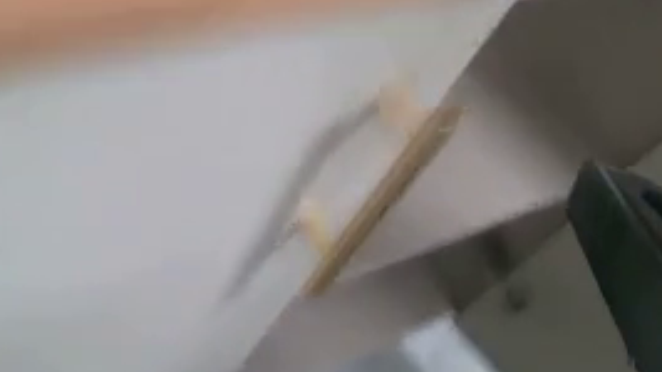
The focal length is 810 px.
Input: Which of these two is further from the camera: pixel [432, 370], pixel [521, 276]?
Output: Probably pixel [432, 370].
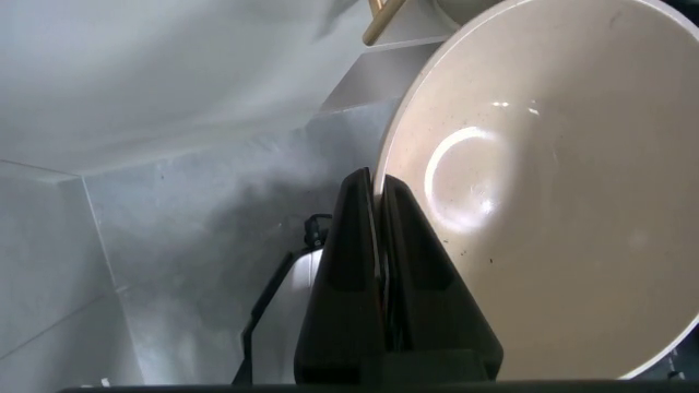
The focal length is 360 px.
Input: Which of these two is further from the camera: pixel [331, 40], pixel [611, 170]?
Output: Probably pixel [331, 40].
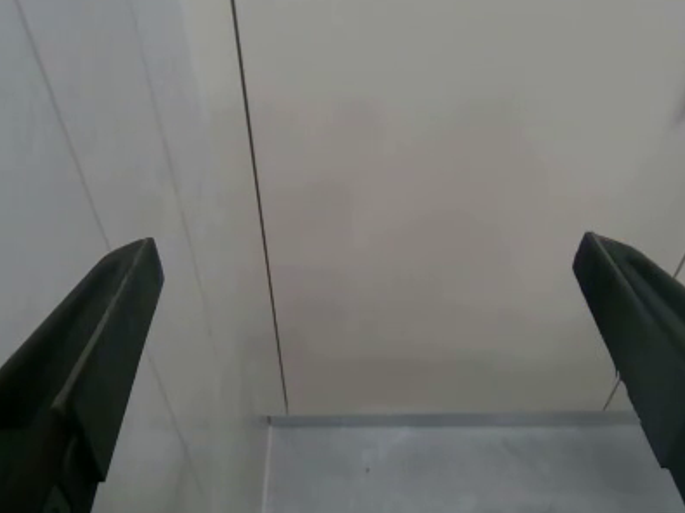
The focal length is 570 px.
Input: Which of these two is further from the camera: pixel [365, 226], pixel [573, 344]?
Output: Probably pixel [573, 344].
